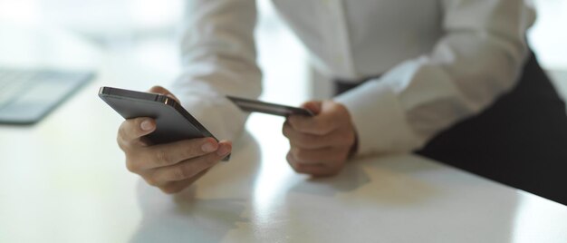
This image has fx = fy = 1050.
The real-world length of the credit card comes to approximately 8 cm.
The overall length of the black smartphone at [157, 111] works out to 13 cm.
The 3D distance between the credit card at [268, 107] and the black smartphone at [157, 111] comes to 14 cm.
